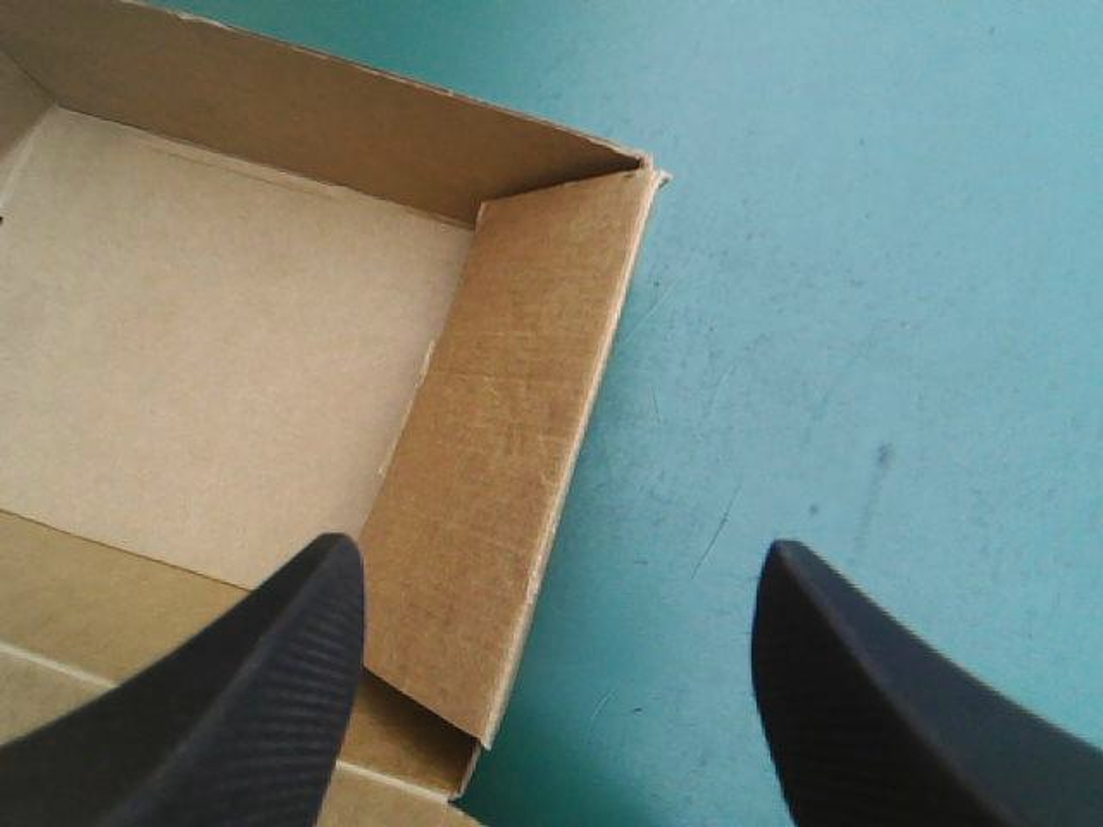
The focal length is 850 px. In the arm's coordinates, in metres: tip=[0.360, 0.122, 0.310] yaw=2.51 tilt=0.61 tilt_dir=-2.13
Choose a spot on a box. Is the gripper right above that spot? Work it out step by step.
Box: at (312, 288)
Going straight down, the gripper lands at: (576, 592)
Offset right in the image ≈ -0.113 m
Offset up in the image ≈ 0.123 m
Image right, in the arm's axes = (cos(yaw), sin(yaw)) = (cos(2.51), sin(2.51)) = (-0.807, 0.590)
Image up, in the arm's axes = (-sin(yaw), cos(yaw)) = (-0.590, -0.807)
Move = offset right × image right + offset up × image up = -0.113 × (-0.807, 0.590) + 0.123 × (-0.590, -0.807) = (0.019, -0.166) m
Goal = tip + move = (0.360, 0.122) + (0.019, -0.166) = (0.379, -0.044) m
Distance to move = √(0.019² + (-0.166)²) = 0.167 m
Lined up (within 0.02 m)? 0.167 ≥ 0.02, so no
